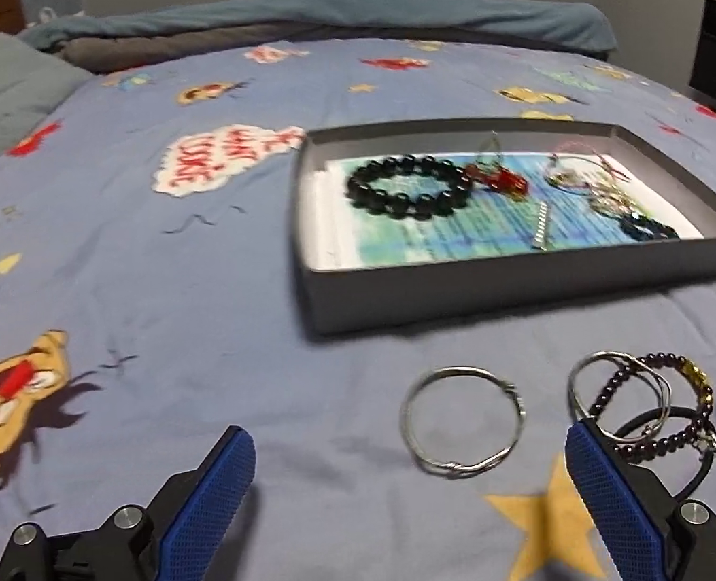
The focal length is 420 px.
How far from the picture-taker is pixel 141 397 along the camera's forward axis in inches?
6.44

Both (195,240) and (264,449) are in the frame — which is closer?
(264,449)

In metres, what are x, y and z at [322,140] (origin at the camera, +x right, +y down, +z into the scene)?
(-0.030, -0.120, 0.319)

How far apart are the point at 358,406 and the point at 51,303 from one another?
8.11 inches

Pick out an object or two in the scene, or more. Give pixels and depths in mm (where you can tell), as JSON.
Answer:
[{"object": "tray", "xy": [519, 287], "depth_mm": 185}, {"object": "bedspread", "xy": [104, 287], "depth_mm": 224}, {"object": "silver ring", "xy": [462, 423]}]

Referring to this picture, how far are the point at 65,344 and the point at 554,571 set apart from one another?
0.812ft

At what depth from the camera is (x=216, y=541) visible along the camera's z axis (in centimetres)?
8.3

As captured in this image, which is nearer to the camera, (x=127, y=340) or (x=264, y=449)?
(x=264, y=449)

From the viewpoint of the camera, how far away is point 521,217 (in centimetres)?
26.2

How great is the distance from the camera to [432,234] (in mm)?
248

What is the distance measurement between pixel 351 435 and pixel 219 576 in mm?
70

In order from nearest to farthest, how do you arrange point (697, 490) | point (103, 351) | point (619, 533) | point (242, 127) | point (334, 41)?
point (619, 533) < point (697, 490) < point (103, 351) < point (242, 127) < point (334, 41)

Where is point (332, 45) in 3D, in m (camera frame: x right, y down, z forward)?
(-0.078, -0.597, 0.897)

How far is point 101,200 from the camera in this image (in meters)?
0.31

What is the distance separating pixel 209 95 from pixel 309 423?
576mm

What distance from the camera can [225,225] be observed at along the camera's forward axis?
0.875 feet

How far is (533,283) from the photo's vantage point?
7.24 inches

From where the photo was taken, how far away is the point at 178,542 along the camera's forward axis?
6.6 centimetres
